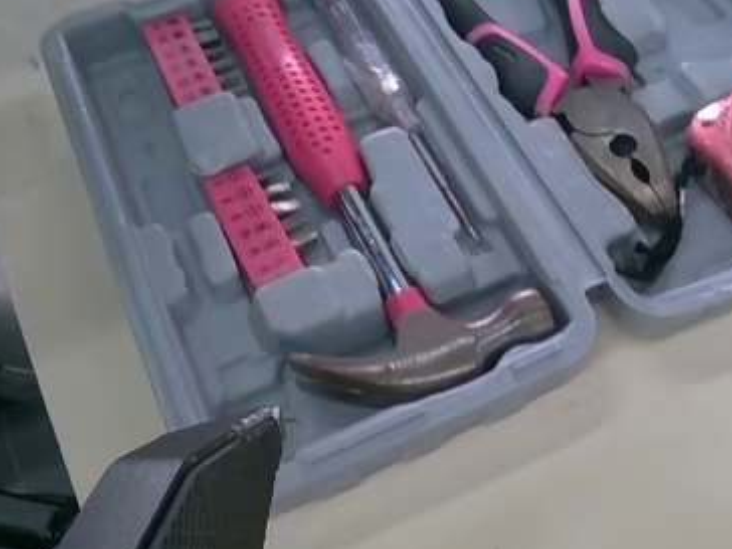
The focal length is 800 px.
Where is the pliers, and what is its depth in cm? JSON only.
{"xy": [608, 129], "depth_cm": 25.9}
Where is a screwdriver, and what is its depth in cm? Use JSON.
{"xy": [389, 99], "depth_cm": 26.8}
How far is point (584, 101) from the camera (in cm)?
26.4
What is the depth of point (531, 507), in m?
0.221
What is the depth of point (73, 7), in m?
0.312
